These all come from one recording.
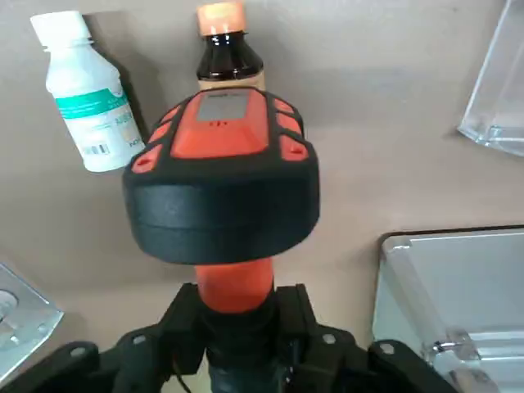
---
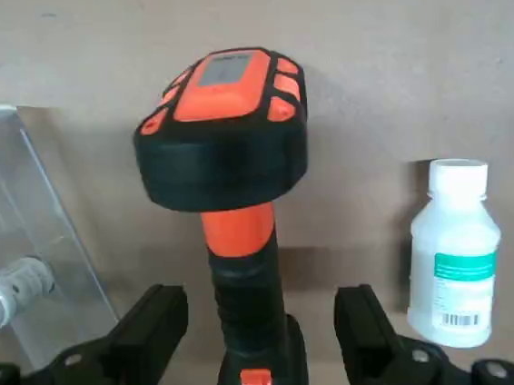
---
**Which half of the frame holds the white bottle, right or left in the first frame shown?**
left

